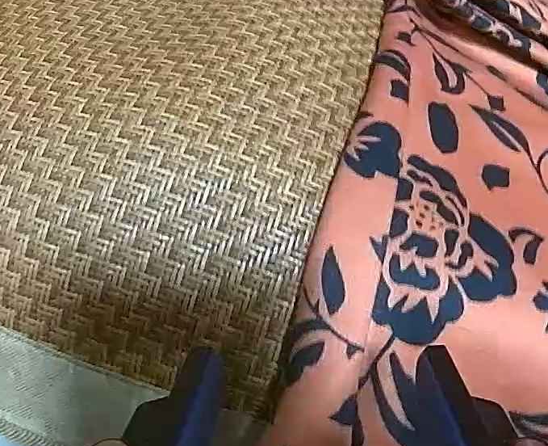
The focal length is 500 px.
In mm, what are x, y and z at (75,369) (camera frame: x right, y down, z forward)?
(-79, 57, 179)

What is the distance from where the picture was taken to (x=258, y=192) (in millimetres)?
191

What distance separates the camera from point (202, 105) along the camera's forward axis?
0.20m

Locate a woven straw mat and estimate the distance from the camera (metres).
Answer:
[58,111], 0.196 metres

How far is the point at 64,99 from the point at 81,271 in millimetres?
77

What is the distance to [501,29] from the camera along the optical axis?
273mm

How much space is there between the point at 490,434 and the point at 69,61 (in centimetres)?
22.4

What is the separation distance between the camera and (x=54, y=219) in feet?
0.59

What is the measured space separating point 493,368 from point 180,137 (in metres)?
0.15

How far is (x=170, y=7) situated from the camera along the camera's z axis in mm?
248

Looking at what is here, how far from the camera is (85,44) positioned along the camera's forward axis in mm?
221

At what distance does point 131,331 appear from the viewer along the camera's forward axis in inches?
6.96

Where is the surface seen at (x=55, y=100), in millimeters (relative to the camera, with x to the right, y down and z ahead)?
(-97, -53, 199)

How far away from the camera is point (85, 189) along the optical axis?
185mm

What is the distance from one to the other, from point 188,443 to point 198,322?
3.66 inches

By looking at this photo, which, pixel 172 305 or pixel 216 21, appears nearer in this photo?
pixel 172 305
